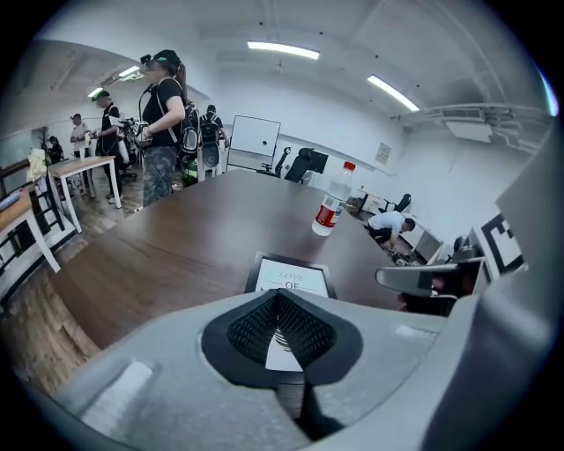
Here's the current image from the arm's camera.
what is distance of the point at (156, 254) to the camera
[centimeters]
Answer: 18.6 cm
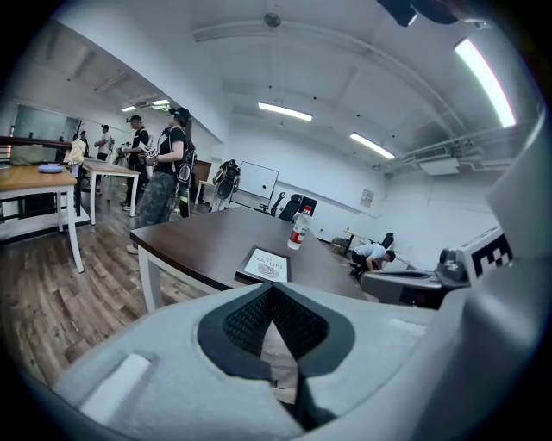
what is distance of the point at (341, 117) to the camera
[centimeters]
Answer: 254.9 cm
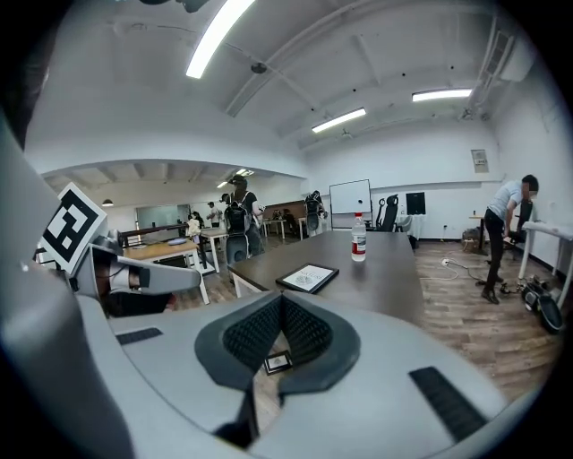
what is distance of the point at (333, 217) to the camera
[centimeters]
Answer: 422.1 cm
